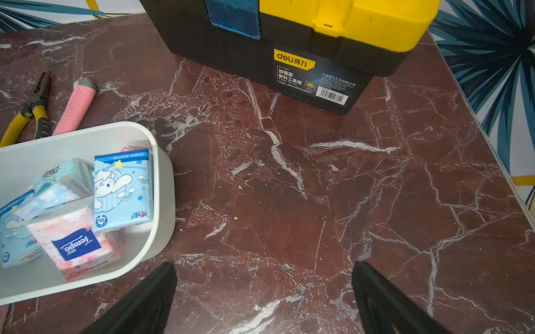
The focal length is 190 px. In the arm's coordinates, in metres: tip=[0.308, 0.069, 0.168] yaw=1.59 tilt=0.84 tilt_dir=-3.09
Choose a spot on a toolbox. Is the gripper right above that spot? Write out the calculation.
Toolbox: pixel (289, 66)
Going straight down, the gripper lands at: (268, 255)
Gap right in the image ≈ 0.029 m
Gap up in the image ≈ 0.216 m
Image right, in the arm's axes = (cos(yaw), sin(yaw)) = (cos(1.59), sin(1.59)) = (-0.019, 1.000)
Image up, in the arm's axes = (-sin(yaw), cos(yaw)) = (-1.000, -0.019)
Move = gap right · image right + gap up · image up = 0.029 · (-0.019, 1.000) + 0.216 · (-1.000, -0.019) = (-0.217, 0.025) m
Target = tip + move = (0.308, 0.069) + (-0.217, 0.025) = (0.091, 0.094) m
Distance to move = √((-0.217)² + 0.025²) = 0.218 m
Lined up (within 0.02 m)? 0.218 ≥ 0.02, so no
